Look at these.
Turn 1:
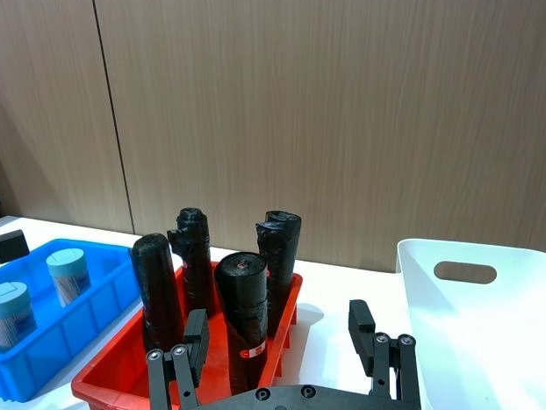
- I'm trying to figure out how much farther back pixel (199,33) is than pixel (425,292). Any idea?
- around 0.075 m
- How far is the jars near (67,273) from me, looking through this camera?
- around 0.489 m
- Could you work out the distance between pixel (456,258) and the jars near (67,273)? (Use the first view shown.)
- around 0.547 m
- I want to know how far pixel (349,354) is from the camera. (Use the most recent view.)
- around 0.439 m
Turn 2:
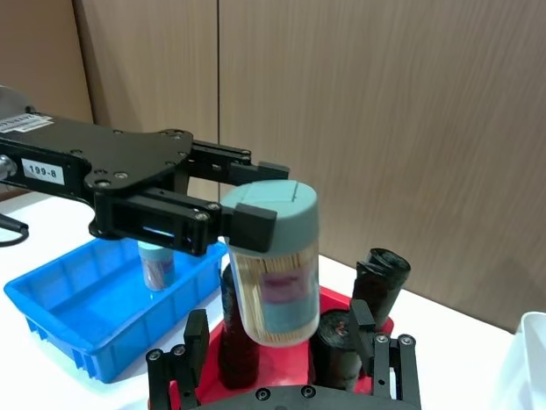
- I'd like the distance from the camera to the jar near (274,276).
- around 0.166 m
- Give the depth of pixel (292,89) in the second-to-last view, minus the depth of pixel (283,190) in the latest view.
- 0.379 m
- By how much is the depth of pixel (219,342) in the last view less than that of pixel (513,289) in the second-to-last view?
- 0.077 m
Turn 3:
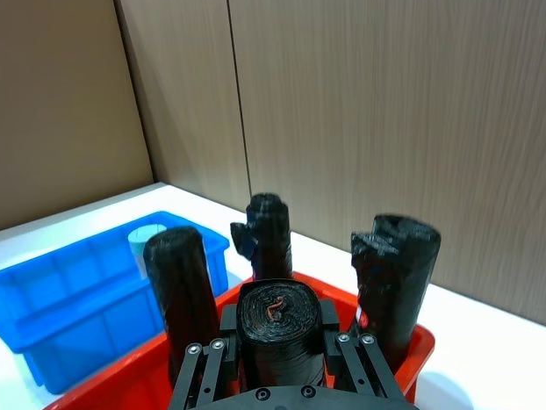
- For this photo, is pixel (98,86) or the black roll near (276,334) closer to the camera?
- the black roll near (276,334)
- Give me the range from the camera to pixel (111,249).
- around 0.499 m
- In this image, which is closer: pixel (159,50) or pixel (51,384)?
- pixel (51,384)
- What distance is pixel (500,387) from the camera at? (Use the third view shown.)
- around 0.300 m
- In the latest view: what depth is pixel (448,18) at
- around 0.335 m
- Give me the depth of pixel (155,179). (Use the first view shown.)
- around 0.699 m
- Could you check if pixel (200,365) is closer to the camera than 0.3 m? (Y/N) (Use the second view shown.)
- Y
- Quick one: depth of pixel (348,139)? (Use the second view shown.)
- around 0.546 m
